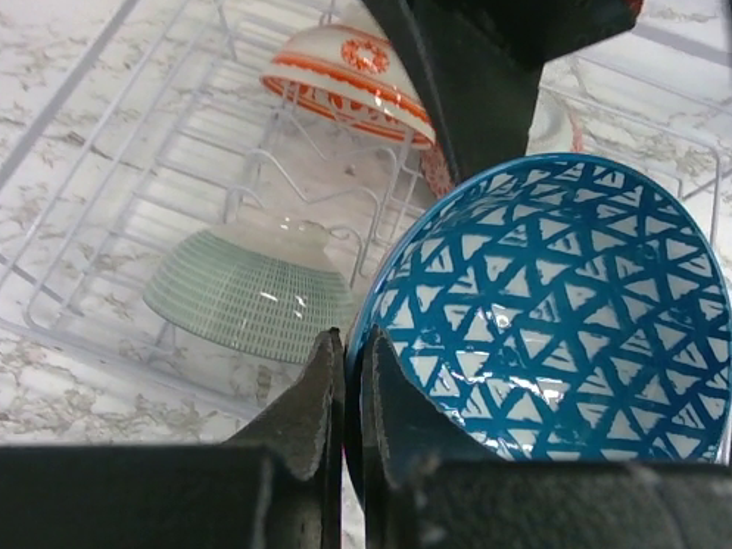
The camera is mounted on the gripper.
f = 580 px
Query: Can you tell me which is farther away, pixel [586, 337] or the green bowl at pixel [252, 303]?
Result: green bowl at pixel [252, 303]
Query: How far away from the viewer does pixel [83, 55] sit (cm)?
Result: 39.5
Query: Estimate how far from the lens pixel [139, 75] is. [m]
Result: 0.439
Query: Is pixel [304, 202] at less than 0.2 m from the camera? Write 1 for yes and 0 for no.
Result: 0
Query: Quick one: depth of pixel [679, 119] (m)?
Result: 0.477
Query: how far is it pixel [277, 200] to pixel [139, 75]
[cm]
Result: 15.3
